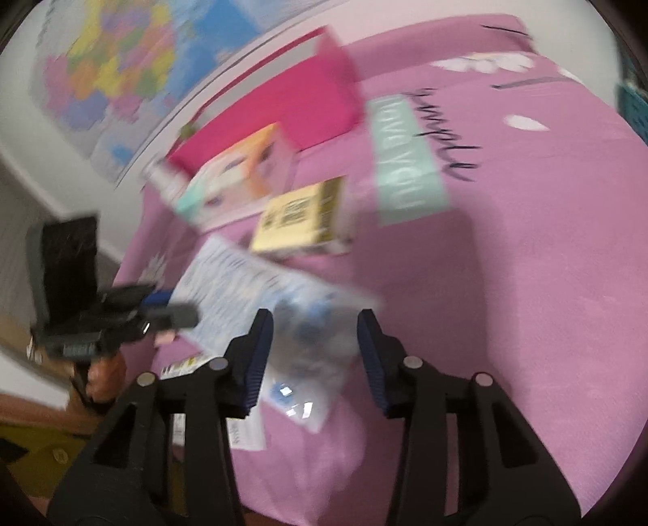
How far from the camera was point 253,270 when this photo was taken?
0.521 feet

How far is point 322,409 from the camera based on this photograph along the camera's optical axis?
4.46 inches

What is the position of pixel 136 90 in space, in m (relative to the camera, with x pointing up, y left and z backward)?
(0.393, 0.427, -0.383)

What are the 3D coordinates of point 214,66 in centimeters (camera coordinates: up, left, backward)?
(36.7, 19.4, -35.6)

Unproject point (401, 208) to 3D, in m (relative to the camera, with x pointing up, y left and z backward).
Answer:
(0.030, -0.057, -0.156)

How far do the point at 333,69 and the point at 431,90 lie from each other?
4.41 inches

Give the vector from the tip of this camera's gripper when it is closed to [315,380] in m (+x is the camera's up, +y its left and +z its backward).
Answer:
(-0.032, 0.000, 0.007)

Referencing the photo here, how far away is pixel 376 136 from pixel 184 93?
46.2 cm

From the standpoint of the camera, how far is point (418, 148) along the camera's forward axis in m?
0.177

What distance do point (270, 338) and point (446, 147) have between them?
0.179 m

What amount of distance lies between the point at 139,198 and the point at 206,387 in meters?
0.968

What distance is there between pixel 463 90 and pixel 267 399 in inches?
12.56

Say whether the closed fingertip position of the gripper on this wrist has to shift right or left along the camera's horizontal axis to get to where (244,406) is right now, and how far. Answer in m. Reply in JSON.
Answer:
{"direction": "left", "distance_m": 0.022}

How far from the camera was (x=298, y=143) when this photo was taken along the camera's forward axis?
0.267 metres

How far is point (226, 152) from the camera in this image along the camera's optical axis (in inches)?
9.90

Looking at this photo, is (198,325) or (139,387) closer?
(139,387)

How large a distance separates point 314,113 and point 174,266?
0.857 ft

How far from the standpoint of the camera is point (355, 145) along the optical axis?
224mm

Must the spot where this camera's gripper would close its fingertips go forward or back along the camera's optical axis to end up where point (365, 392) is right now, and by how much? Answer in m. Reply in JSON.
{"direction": "back", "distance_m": 0.021}

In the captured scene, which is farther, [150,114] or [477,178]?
[150,114]

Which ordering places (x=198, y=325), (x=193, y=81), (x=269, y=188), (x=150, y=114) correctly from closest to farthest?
(x=198, y=325)
(x=269, y=188)
(x=193, y=81)
(x=150, y=114)

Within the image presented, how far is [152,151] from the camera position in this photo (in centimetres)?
55.9

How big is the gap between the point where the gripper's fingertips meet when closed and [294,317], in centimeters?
1.5

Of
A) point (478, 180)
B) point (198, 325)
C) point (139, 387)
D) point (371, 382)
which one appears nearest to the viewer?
point (139, 387)

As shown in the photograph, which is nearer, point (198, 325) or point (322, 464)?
point (322, 464)

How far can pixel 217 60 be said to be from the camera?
34.5 centimetres

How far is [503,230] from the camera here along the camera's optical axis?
10.9 centimetres
